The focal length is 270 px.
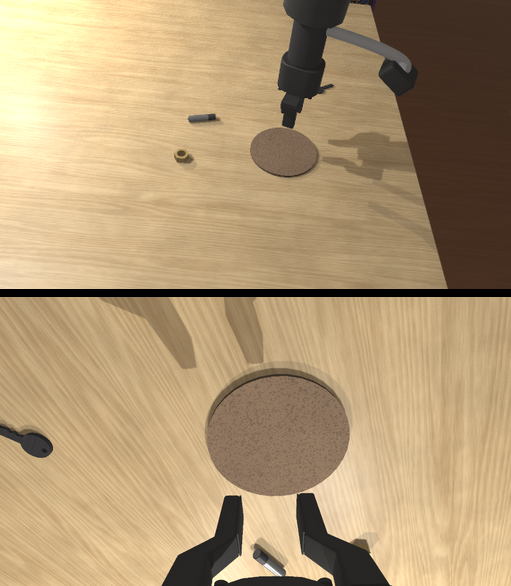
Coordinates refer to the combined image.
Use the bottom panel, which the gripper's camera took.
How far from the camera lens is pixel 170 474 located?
221 millimetres

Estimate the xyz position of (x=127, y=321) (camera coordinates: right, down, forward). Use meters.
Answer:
(-0.074, -0.069, 0.159)

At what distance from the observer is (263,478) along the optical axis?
0.719ft

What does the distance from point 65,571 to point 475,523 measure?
41.3 centimetres

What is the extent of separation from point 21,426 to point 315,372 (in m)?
0.210

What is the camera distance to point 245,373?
6.93 inches

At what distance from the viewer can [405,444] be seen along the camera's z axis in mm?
206

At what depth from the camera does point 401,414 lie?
0.193 m

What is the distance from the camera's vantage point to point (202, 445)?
206 millimetres

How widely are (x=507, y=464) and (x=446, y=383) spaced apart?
0.101 m

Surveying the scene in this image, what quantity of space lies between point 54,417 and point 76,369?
44 mm

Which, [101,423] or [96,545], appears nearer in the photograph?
[101,423]

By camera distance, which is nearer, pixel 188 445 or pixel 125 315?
pixel 125 315

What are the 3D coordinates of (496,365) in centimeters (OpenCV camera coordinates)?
(15.3, -4.8, 17.4)

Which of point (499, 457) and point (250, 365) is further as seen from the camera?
point (499, 457)

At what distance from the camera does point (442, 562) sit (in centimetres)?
28.8

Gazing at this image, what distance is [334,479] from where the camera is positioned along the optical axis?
225mm
